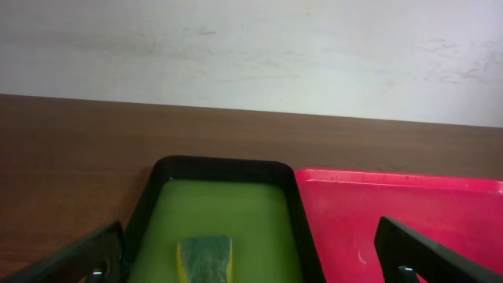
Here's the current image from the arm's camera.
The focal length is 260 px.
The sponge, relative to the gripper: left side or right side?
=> Left
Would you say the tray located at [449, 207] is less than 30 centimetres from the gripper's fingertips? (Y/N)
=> N
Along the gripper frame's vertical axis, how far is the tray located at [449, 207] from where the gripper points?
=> 19 centimetres down
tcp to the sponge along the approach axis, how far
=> 11 centimetres
